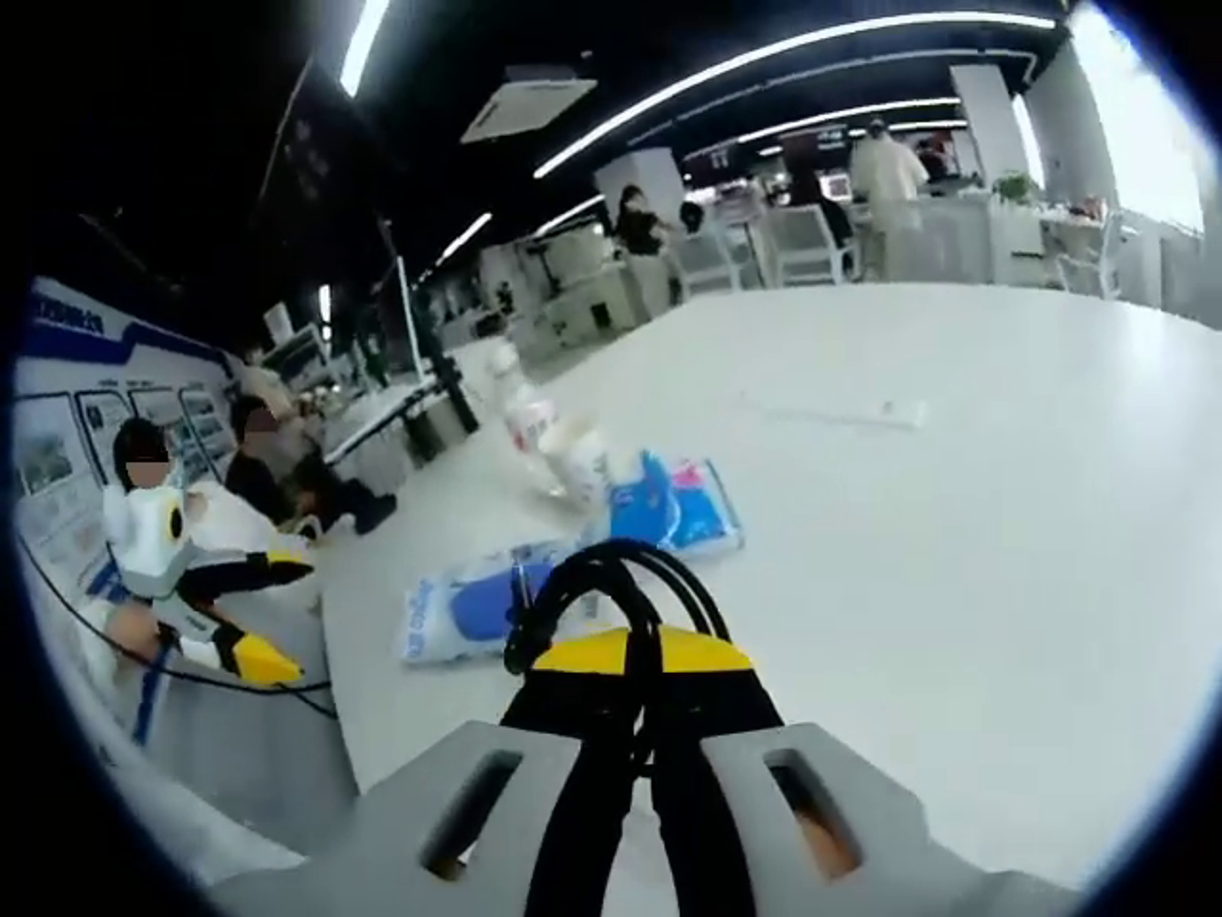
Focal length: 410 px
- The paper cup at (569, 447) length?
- 96 millimetres
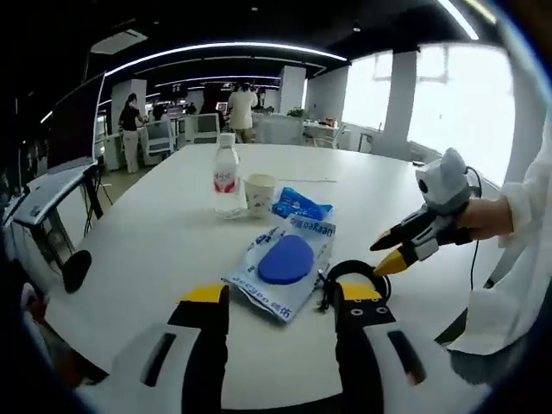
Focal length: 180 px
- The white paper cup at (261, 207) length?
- 96 millimetres
